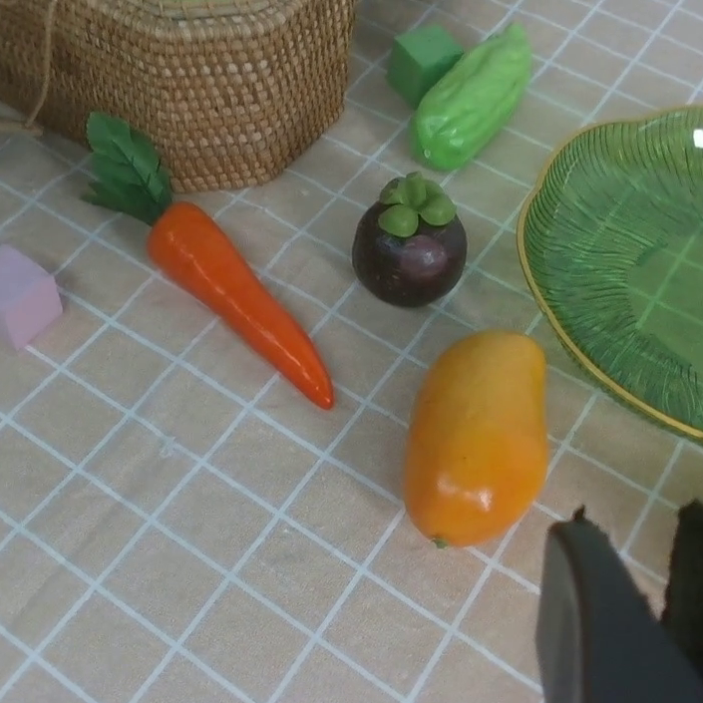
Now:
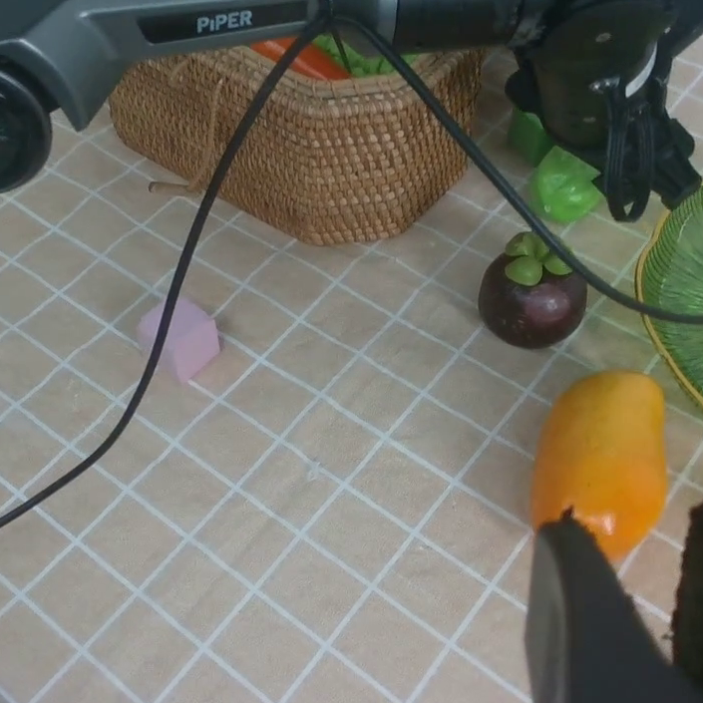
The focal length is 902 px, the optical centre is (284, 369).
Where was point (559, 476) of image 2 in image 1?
[435, 447]
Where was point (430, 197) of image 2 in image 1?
[302, 140]
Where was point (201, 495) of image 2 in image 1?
[36, 478]
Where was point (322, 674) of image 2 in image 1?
[171, 679]
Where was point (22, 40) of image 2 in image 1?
moved
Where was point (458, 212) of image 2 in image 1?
[333, 158]
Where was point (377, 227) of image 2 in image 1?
[244, 173]
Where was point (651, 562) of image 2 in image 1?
[531, 538]
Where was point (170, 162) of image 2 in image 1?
[8, 94]
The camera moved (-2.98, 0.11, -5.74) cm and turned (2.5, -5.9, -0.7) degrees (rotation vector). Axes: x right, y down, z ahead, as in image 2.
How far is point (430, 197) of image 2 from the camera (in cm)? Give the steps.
Same point in image 1: (302, 140)
Lens distortion: small
With the camera's turn undone = (302, 140) rotated by (-2.5, 5.9, 0.7) degrees = (397, 181)
Parallax in x = 397 - 430 = -33 px
Pixels from centre = 397 - 284 = 113 px
Depth = (focal length · move right - pixels from centre · move ahead) / parallax = (902 · (-2.98) - 113 · (-5.74)) / (-33) = (-2687.96 - (-648.62)) / (-33) = -2039.34 / (-33) = 61.8 cm
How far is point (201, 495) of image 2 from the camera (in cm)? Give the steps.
Same point in image 1: (36, 478)
Lens distortion: small
With the camera's turn undone = (36, 478) rotated by (-2.5, 5.9, 0.7) degrees = (131, 513)
Parallax in x = 131 - 201 = -70 px
Pixels from centre = 131 - 284 = -153 px
Depth = (focal length · move right - pixels from centre · move ahead) / parallax = (902 · (-2.98) - (-153) · (-5.74)) / (-70) = (-2687.96 - 878.22) / (-70) = -3566.18 / (-70) = 50.9 cm
